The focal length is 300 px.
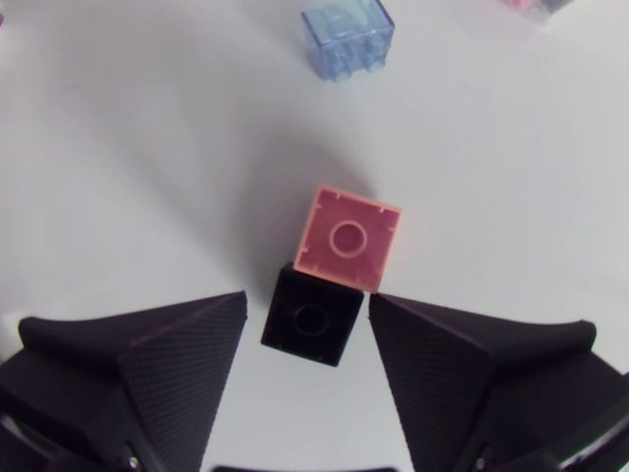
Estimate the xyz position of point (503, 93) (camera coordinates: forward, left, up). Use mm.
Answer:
(115, -95, 70)

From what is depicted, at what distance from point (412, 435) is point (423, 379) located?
1.05 inches

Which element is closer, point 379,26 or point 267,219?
point 379,26

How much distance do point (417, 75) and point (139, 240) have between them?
159 millimetres

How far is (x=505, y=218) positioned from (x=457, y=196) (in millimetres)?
28

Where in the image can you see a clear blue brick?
[350, 36]

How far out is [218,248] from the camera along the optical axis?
13.2cm

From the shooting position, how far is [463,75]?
0.380 ft

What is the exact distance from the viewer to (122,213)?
0.135 meters

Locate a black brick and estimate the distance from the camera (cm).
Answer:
(313,325), 10.9 cm

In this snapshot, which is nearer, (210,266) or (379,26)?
(379,26)

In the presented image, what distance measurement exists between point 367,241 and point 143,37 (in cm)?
17.1

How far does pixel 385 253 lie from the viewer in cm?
10.4

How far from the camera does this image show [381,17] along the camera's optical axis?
3.48 inches

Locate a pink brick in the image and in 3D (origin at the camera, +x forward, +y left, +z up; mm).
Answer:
[350,236], at (108, -13, 0)

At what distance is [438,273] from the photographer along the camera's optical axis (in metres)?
0.125

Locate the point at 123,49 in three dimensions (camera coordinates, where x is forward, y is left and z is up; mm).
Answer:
(128, 117, 113)

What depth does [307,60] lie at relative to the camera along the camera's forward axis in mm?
121

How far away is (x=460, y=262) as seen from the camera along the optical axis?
0.405ft
